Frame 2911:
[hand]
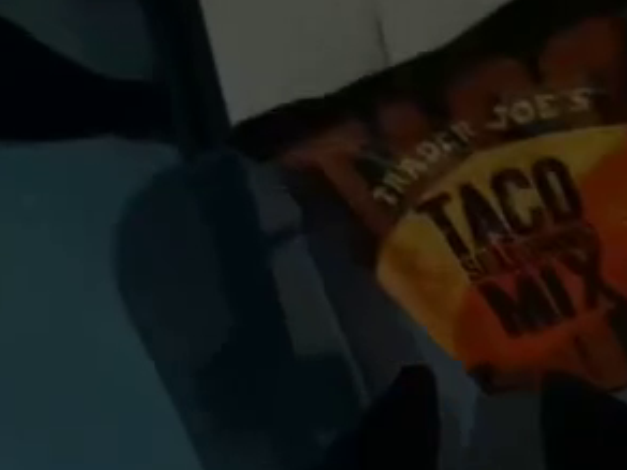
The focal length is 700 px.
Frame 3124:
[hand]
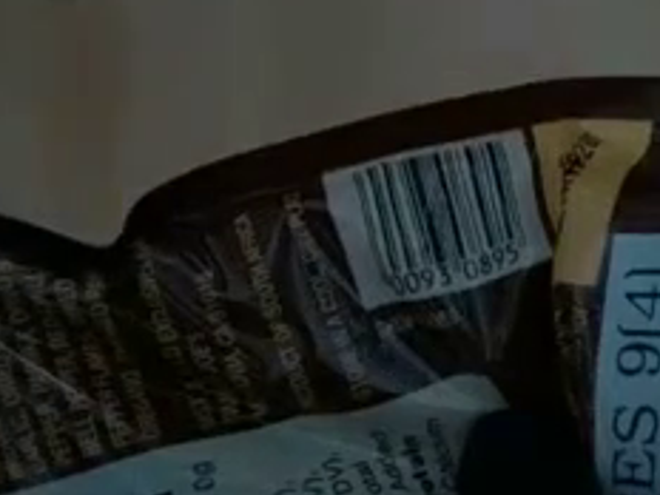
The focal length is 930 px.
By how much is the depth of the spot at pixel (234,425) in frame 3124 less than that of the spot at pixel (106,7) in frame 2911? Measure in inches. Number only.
5.2
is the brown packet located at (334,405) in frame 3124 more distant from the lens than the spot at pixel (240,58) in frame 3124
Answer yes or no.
No.
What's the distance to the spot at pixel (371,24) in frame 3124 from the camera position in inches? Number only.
9.5
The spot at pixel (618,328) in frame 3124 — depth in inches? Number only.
3.3
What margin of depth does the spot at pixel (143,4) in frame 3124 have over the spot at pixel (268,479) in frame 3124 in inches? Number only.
6.3
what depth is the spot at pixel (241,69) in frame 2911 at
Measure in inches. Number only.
9.0
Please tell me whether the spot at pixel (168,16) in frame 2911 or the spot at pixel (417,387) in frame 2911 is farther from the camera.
spot at pixel (168,16) in frame 2911
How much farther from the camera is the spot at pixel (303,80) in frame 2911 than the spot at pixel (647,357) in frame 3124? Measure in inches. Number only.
5.5
